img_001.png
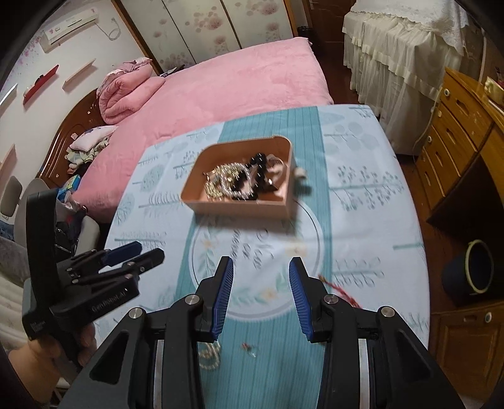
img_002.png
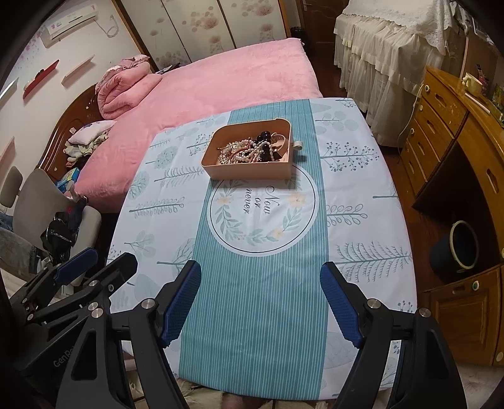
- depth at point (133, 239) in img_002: 38.8 cm
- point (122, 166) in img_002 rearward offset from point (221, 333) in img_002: 54.6 cm
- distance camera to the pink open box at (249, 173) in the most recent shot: 36.0 cm
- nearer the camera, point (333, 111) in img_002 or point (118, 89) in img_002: point (333, 111) in img_002
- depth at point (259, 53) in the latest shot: 114.7 cm
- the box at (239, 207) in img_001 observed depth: 27.3 cm
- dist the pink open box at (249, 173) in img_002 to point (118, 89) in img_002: 191.6 cm
